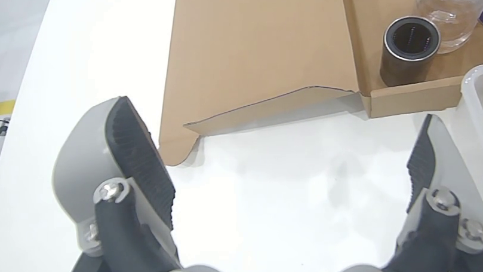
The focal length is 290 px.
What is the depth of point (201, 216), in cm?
33.3
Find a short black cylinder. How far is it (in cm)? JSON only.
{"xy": [412, 39], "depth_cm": 28.4}
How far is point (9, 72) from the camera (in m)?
1.932
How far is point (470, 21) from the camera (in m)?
0.271
